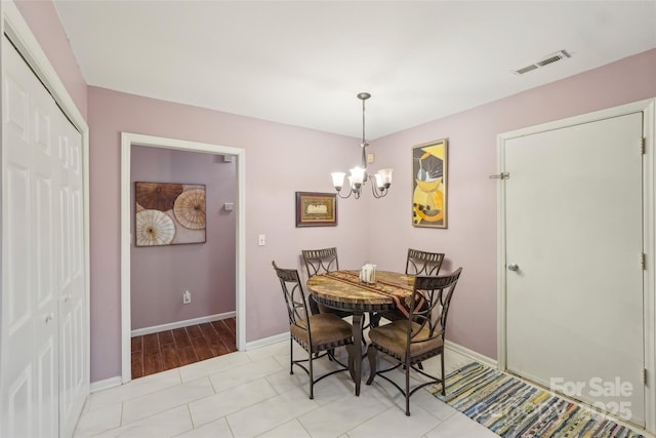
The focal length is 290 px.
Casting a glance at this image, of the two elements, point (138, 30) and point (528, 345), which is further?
point (528, 345)

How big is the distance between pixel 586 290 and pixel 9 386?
10.7 ft

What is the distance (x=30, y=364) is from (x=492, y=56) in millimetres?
3016

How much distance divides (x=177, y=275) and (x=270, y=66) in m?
2.87

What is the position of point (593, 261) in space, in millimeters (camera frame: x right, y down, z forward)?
(1973, 312, 2156)

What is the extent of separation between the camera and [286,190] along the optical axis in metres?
3.43

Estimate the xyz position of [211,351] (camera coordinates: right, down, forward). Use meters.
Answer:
(-1.24, 1.41, 3.09)

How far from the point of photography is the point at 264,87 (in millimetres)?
2488

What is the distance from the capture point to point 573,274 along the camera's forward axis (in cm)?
226

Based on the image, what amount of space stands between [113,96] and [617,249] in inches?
161

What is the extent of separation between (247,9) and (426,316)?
2246 mm

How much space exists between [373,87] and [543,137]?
1.47 metres

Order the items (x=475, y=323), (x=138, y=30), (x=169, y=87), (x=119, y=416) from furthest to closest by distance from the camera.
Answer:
(x=475, y=323) > (x=169, y=87) > (x=119, y=416) > (x=138, y=30)

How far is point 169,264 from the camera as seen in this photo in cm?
367

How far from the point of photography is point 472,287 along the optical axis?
2.93 metres

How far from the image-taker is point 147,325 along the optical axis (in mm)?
3549

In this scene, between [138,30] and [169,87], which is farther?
[169,87]

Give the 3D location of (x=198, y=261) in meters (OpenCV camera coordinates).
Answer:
(-1.73, 0.56, 3.87)

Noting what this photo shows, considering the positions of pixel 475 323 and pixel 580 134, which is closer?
pixel 580 134

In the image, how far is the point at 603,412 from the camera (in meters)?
2.09

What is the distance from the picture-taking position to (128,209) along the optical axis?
8.28 ft

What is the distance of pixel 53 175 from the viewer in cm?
150

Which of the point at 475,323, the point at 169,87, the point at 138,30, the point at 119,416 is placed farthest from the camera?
the point at 475,323
